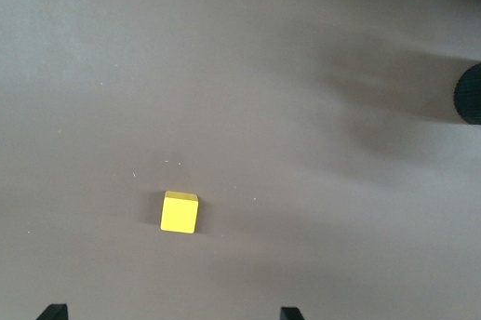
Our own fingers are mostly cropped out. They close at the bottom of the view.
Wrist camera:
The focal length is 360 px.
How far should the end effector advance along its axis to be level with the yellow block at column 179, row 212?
0.365 meters

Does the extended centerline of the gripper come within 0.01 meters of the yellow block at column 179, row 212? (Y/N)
N

